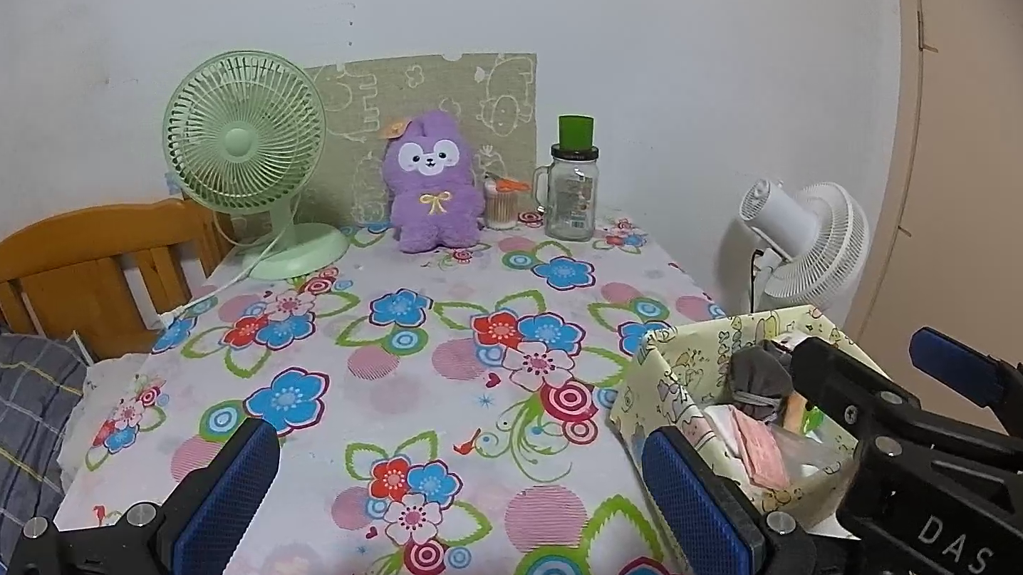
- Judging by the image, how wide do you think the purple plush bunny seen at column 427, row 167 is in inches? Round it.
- 5 inches
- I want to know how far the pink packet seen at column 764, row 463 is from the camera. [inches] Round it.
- 8 inches
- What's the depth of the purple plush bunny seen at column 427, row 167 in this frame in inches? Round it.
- 24 inches
